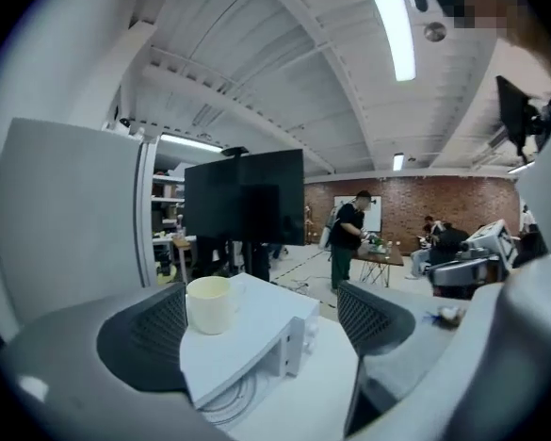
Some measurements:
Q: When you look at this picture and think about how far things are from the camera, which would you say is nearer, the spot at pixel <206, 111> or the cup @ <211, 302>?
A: the cup @ <211, 302>
